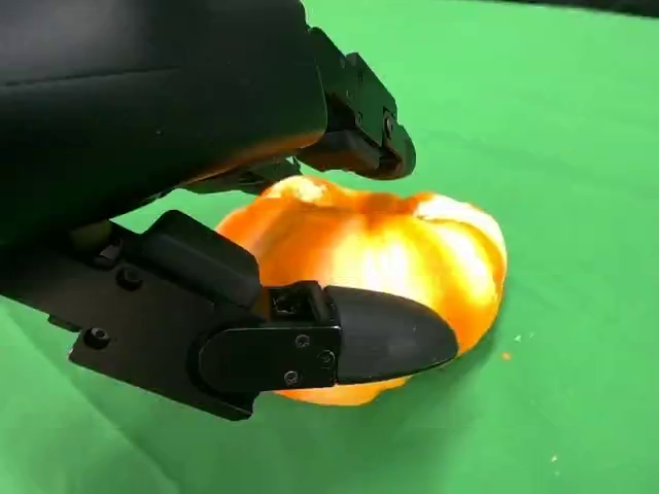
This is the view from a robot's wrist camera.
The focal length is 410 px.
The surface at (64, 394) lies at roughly 0.198 meters from the camera.
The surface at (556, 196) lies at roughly 0.215 meters from the camera.
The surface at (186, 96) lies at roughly 0.065 meters from the camera.
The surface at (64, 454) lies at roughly 0.179 meters from the camera.
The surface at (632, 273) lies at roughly 0.176 meters from the camera.
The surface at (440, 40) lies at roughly 0.401 meters from the camera.
